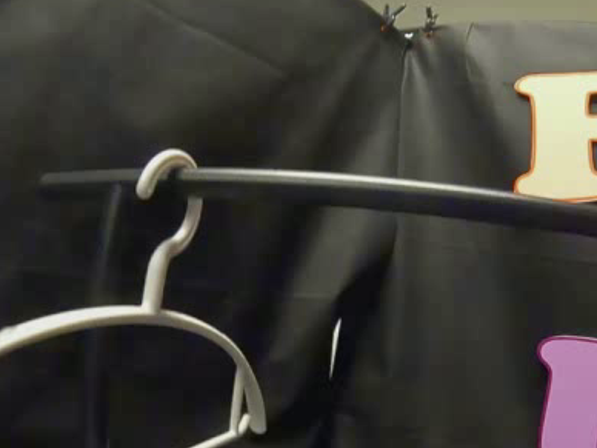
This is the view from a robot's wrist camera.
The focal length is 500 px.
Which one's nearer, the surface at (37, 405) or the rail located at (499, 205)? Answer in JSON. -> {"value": "rail located at (499, 205)"}
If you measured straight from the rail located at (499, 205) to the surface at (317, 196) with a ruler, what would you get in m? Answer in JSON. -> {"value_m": 0.081}
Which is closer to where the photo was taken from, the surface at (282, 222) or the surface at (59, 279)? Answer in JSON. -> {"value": "surface at (59, 279)"}
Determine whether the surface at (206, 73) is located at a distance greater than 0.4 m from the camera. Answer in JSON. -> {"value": true}
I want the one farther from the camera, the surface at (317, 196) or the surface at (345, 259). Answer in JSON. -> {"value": "surface at (345, 259)"}
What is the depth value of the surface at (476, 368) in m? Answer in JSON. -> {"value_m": 0.672}
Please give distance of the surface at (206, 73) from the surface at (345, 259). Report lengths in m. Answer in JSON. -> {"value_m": 0.388}
